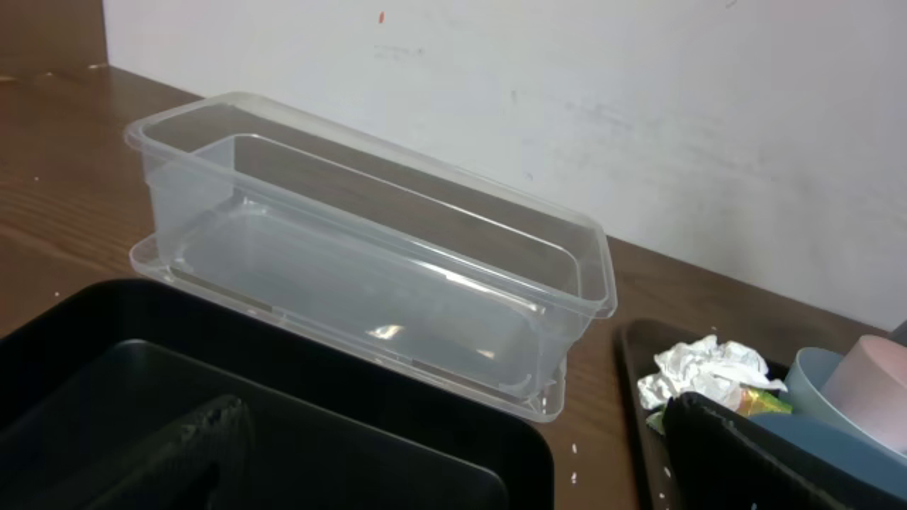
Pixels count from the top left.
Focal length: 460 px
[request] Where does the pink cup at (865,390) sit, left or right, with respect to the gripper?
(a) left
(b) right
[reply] (b) right
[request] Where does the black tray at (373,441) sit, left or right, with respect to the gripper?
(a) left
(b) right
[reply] (a) left
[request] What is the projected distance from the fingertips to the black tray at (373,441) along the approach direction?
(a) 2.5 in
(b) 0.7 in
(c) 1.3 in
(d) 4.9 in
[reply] (d) 4.9 in
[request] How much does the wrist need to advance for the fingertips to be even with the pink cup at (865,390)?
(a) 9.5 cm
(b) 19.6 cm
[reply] (b) 19.6 cm
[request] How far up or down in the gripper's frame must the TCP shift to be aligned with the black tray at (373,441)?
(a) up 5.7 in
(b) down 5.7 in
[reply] (b) down 5.7 in
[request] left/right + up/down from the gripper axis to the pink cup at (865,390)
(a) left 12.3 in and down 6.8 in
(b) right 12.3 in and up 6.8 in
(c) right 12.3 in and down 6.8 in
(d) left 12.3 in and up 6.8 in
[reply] (c) right 12.3 in and down 6.8 in
